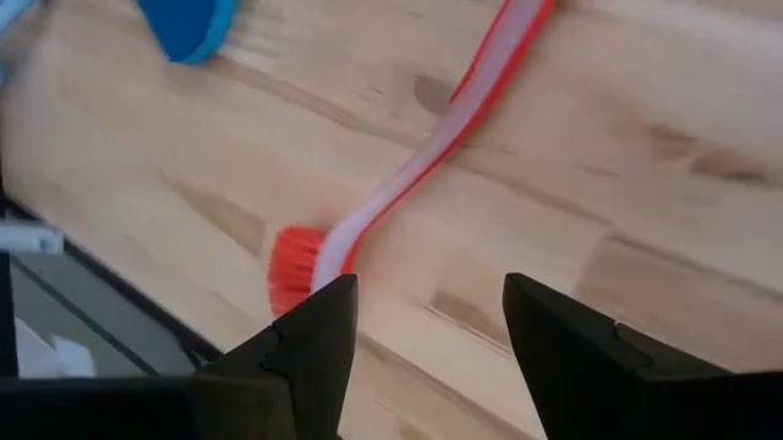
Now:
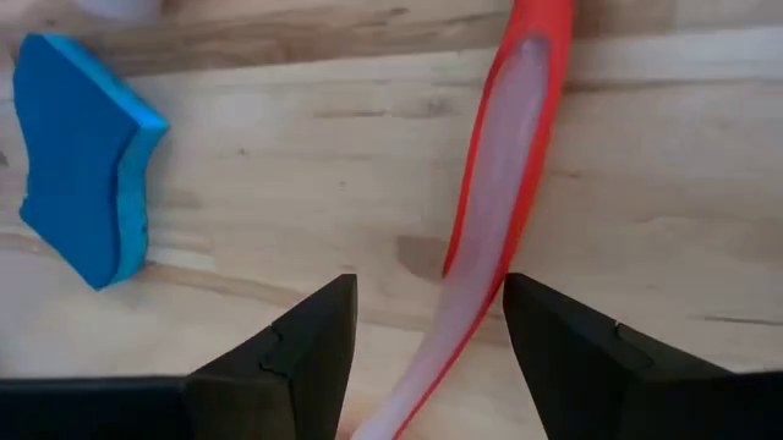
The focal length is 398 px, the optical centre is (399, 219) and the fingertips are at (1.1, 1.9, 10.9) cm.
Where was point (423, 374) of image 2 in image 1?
[404, 173]
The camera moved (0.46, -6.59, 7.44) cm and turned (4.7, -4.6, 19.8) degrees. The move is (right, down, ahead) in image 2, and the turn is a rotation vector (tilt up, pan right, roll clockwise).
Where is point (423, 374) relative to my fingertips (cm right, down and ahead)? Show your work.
In image 1: (404, 173)
Lens distortion: small
Corrected for the turn = (404, 173) rotated by (-4.7, 4.6, -19.8) degrees = (425, 201)
Shift in y = 201 − 374 = -173 px
Pixels from centre = 201 − 219 = -18 px
Depth = (focal length × move down − pixels from centre × move ahead) ÷ shift = (398 × (-6.59) − (-18) × 7.44) ÷ (-173) = (-2622.82 − (-133.92)) ÷ (-173) = -2488.9 ÷ (-173) = 14.4 cm
Right of the camera = (x − centre x) × depth ÷ focal length = (423 − 399) × 14.4 ÷ 398 = 0.9 cm
Down from the camera = (y − centre y) × depth ÷ focal length = (374 − 219) × 14.4 ÷ 398 = 5.6 cm
Offset = (right, down, depth) − fingertips = (0.9, 5.6, 14.4) − (1.1, 1.9, 10.9) = (-0.2, 3.7, 3.5) cm
Between the fingers? no
